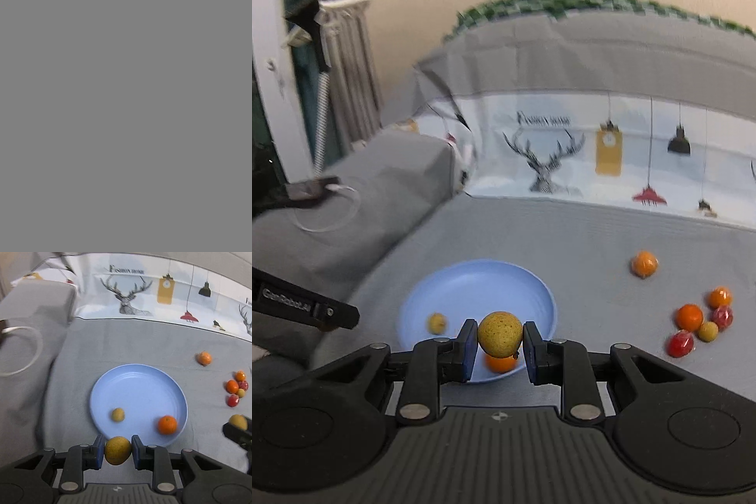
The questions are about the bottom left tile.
Q1. What does the small yellow fruit located at (118, 414) measure across? I need it in centimeters. Leave out the unit.
A1. 2.6

